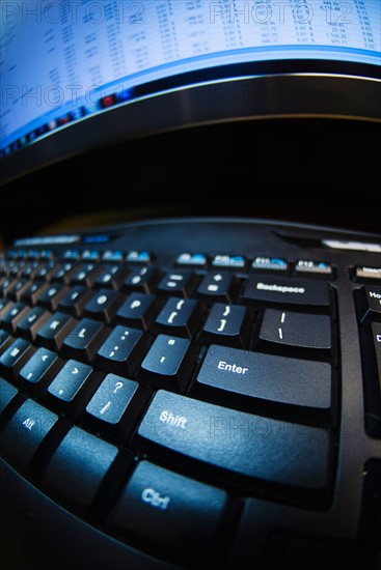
distance from the ctrl key at pixel (169, 510) to the enter key at pixel (267, 377)	39 millimeters.
distance from the keyboard key at pixel (240, 442) to the point at (319, 455)	18 millimeters.
distance from the point at (241, 479) to the point at (322, 4)	155 millimeters.
the enter key at pixel (267, 377) camera depth	96 millimeters.
depth to the ctrl key at pixel (169, 510)	82 millimeters.
